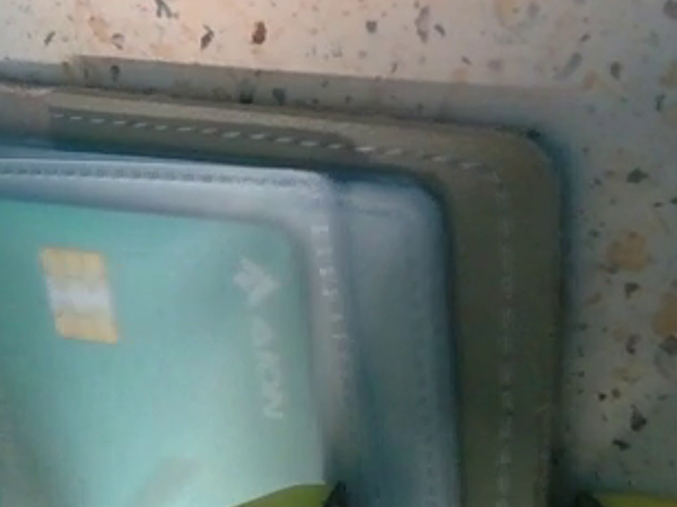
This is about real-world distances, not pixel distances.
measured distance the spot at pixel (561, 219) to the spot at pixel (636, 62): 0.016 m
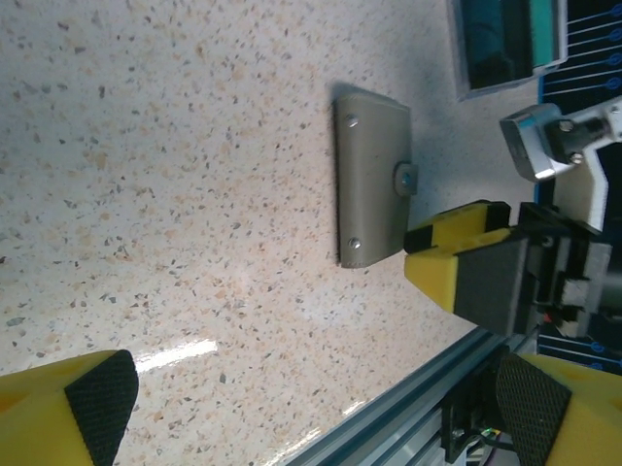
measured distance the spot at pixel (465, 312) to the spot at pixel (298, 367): 0.101 m
